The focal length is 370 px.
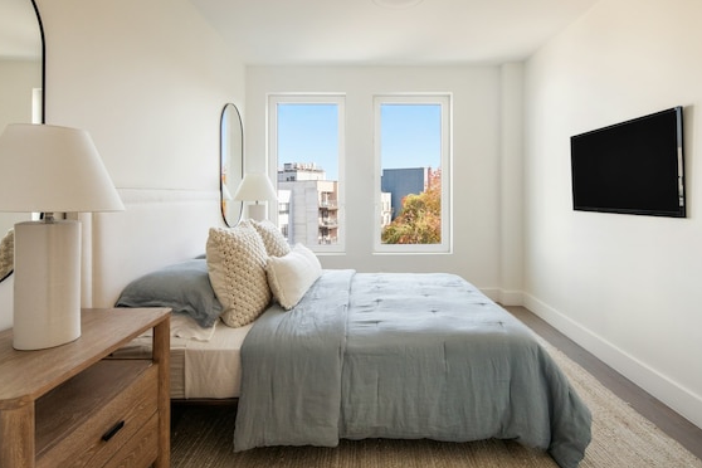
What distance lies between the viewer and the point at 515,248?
4015mm

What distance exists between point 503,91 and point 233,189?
9.96 ft

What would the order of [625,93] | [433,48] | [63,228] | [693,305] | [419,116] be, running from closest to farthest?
[63,228] < [693,305] < [625,93] < [433,48] < [419,116]

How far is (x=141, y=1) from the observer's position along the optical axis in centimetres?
215

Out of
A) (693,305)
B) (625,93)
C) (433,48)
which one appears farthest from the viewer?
(433,48)

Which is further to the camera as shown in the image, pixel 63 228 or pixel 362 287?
pixel 362 287

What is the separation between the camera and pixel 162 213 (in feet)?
7.82

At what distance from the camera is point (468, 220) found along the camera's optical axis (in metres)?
4.09

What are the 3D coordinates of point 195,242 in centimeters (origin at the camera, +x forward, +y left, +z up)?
(286, 117, -6)

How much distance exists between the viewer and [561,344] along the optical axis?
299 centimetres

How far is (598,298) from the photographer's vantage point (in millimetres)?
2763

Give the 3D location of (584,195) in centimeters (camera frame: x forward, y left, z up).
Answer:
(284, -185, 30)

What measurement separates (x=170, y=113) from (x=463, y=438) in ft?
8.28

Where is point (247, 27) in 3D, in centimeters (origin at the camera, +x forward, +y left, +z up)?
(312, 87, 175)

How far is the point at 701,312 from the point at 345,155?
3214 mm

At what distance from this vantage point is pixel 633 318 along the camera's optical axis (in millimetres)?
2409

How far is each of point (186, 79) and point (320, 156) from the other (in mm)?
1754

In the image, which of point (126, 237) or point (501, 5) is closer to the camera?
point (126, 237)

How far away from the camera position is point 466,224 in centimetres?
409

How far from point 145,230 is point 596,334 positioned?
10.6 feet

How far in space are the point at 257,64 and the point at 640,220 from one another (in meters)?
3.76

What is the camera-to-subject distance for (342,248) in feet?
13.9

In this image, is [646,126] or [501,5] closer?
[646,126]
